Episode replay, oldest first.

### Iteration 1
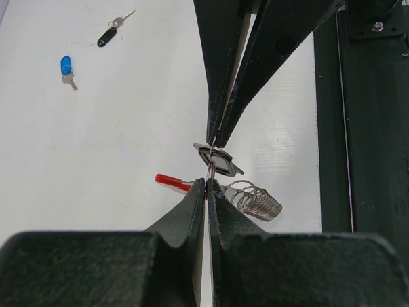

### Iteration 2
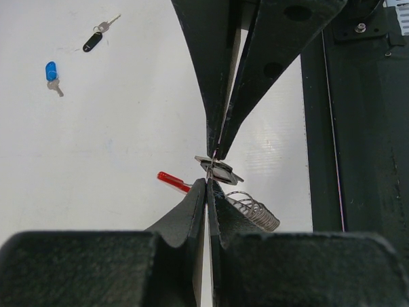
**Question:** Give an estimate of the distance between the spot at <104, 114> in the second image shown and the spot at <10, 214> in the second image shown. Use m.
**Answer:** Roughly 0.222 m in a straight line.

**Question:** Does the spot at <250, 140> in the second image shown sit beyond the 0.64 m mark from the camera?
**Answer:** no

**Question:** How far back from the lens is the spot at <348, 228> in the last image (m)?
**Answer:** Around 0.306 m.

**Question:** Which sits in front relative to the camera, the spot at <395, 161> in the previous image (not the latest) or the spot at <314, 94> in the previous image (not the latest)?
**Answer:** Going with the spot at <395, 161> in the previous image (not the latest).

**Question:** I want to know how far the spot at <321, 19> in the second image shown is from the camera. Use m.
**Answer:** Roughly 0.079 m.

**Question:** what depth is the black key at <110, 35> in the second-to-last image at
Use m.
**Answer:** It's 0.517 m away.

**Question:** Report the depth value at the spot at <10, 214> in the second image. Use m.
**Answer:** Around 0.437 m.

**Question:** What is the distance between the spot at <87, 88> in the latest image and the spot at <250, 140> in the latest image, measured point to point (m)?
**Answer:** About 0.315 m.

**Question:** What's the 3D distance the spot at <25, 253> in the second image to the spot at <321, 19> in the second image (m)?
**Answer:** That's roughly 0.090 m.

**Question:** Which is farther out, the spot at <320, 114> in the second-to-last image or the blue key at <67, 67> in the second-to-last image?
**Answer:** The blue key at <67, 67> in the second-to-last image is the farther one.

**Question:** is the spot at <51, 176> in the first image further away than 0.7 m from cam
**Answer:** no

